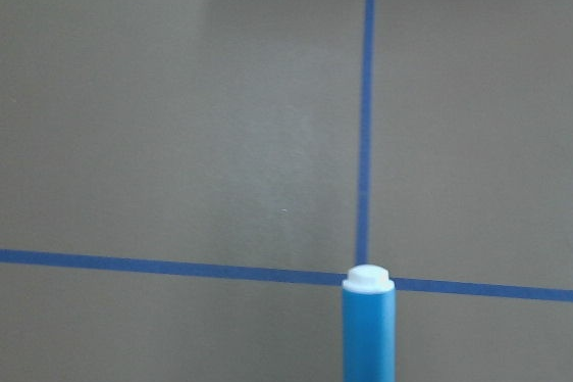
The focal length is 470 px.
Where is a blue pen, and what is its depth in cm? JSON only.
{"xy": [368, 288], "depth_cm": 17.7}
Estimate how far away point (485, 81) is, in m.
0.48
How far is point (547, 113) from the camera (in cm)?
46.9
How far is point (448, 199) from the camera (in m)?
0.41
